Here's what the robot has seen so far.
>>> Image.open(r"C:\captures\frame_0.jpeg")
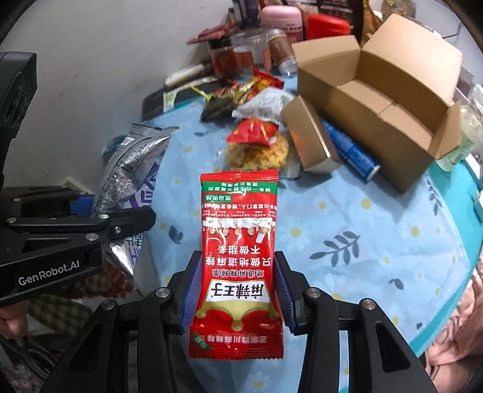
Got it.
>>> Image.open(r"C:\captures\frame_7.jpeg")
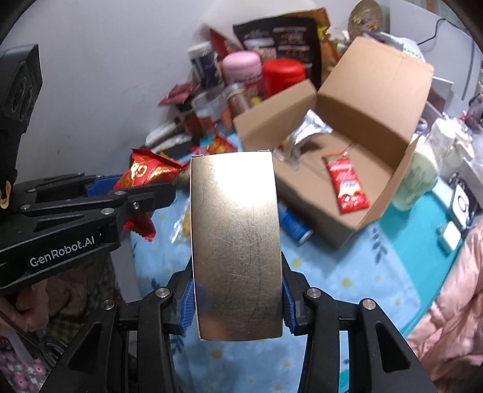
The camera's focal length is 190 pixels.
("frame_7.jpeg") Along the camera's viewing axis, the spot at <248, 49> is 16.2 inches out.
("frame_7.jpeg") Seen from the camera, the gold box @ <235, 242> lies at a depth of 3.5 inches.
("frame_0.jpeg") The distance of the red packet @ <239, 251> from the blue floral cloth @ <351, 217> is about 6.5 inches.
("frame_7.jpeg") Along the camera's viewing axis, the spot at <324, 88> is 13.8 inches out.
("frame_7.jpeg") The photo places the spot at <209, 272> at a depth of 3.4 inches.
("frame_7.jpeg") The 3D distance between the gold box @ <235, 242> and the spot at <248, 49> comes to 21.0 inches.
